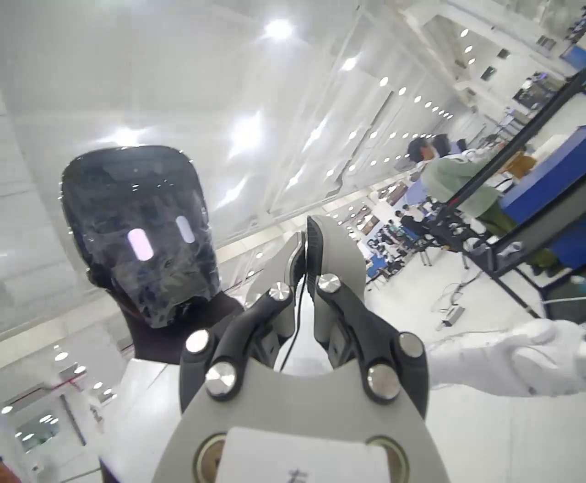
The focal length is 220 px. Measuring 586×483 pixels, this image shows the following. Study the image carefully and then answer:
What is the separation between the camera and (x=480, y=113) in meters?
5.632

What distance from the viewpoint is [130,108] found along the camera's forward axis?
2.683 meters

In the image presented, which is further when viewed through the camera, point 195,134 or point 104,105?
point 195,134

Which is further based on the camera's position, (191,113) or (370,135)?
(370,135)

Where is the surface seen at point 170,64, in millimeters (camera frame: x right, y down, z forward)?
(-1670, -2104, 2623)

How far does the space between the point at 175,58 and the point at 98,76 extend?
3.051 feet

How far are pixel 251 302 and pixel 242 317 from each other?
10mm

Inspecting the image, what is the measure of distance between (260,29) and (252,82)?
683 mm

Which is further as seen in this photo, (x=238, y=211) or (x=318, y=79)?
(x=238, y=211)

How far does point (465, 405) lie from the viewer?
4.350 ft

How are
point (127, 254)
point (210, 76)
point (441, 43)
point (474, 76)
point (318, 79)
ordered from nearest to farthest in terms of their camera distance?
1. point (127, 254)
2. point (210, 76)
3. point (318, 79)
4. point (441, 43)
5. point (474, 76)

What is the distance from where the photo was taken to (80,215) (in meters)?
0.217

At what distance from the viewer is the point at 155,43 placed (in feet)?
7.862

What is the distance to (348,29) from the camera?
11.719ft

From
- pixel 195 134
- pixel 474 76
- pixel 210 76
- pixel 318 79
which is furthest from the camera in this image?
pixel 474 76

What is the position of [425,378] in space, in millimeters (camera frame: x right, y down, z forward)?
(36, 43, 60)

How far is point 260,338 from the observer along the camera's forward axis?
0.077 metres

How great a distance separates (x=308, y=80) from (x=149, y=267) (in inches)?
177.63

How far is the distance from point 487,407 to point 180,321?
6.096 ft

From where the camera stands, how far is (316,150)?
5.265m

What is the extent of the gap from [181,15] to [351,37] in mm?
2819

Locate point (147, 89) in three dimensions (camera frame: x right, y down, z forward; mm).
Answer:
(-1999, -1802, 2659)

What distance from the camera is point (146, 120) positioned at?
2.884 metres
